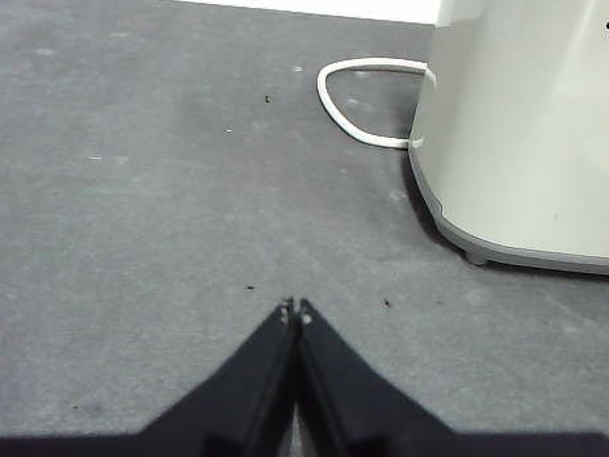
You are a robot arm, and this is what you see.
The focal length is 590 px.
pixel 11,227 depth estimate: 342 mm
pixel 268,230 depth estimate: 364 mm
pixel 483,313 depth estimate: 323 mm
pixel 71,200 depth estimate: 369 mm
pixel 74,177 depth estimate: 389 mm
pixel 441,88 depth estimate: 349 mm
